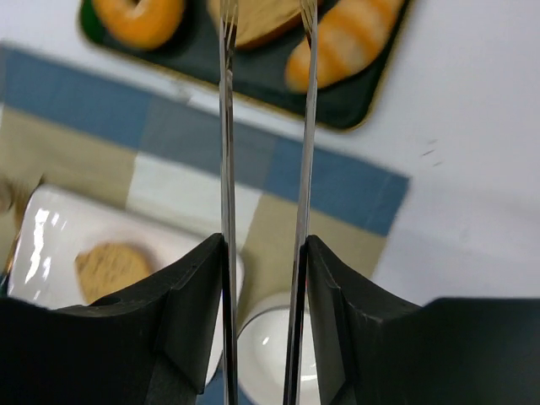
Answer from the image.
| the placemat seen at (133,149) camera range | 0.348 m |
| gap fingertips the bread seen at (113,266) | 0.251 m |
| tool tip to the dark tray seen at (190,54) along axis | 0.247 m |
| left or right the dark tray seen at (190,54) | left |
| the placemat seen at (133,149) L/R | left |
